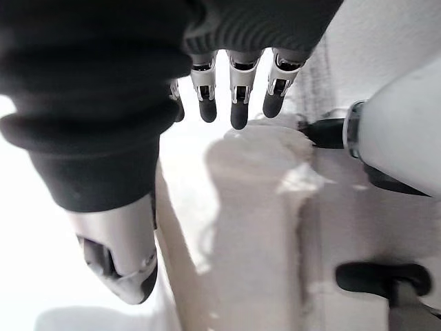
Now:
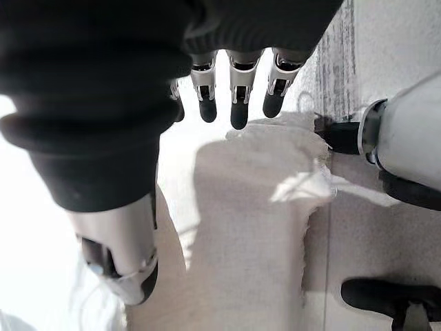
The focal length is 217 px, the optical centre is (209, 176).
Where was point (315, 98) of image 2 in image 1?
[296, 99]
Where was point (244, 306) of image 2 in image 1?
[247, 298]
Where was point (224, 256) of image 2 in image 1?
[225, 252]
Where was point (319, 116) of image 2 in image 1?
[300, 115]
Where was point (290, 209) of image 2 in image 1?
[281, 203]
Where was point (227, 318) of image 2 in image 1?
[232, 311]
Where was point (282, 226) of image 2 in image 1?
[276, 219]
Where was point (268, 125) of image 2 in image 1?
[257, 126]
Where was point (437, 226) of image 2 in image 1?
[415, 208]
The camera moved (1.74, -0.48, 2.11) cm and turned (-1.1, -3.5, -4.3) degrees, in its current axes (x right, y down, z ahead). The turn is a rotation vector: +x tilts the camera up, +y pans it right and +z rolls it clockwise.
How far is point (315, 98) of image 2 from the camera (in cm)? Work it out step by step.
Same point in image 1: (296, 99)
Lens distortion: small
Without the rotation = (296, 99) rotated by (1.1, 3.5, 4.3) degrees = (318, 100)
Disparity in x = 318 − 315 = 3 px, too small to triangulate
Estimated depth ≈ 50.7 cm
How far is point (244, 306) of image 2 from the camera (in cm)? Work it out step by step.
Same point in image 1: (247, 298)
Lens distortion: small
Without the rotation = (247, 298) rotated by (1.1, 3.5, 4.3) degrees = (251, 297)
Disparity in y = 297 − 306 = -9 px, too small to triangulate
Estimated depth ≈ 39.3 cm
